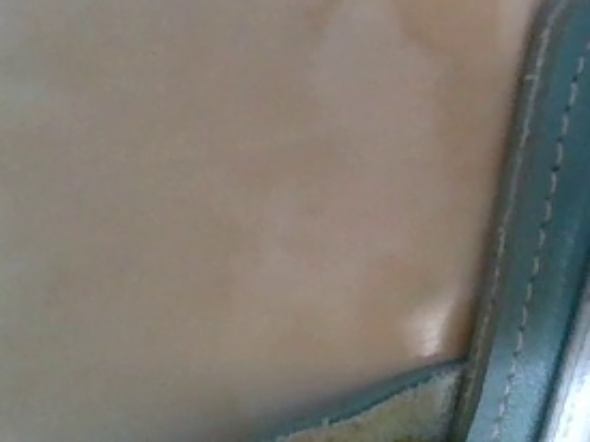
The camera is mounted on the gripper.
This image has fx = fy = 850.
<question>depth of the spot at pixel (524, 157)
[A] 12.5 cm
[B] 7.6 cm
[C] 4.6 cm</question>
<answer>B</answer>
<question>How far are the spot at pixel (211, 256) and the spot at pixel (71, 224) from each other?</question>
<answer>1.2 cm</answer>
<question>From where this photo was taken, how far away is the spot at pixel (211, 256)?
[A] 10.8 cm
[B] 4.7 cm
[C] 7.1 cm
[D] 3.1 cm</question>
<answer>C</answer>
<question>quick q: the spot at pixel (550, 142) under 10 cm from the cam?
[A] Yes
[B] No</question>
<answer>A</answer>
<question>Find the depth of the spot at pixel (71, 224).
[A] 6.6 cm
[B] 25.9 cm
[C] 10.4 cm
[D] 16.4 cm</question>
<answer>A</answer>
<question>What's the camera's distance to the spot at pixel (31, 192)?
[A] 9.2 cm
[B] 6.3 cm</question>
<answer>B</answer>
<question>At what distance from the camera does the spot at pixel (509, 329) appear?
[A] 4.7 cm
[B] 8.2 cm</question>
<answer>B</answer>
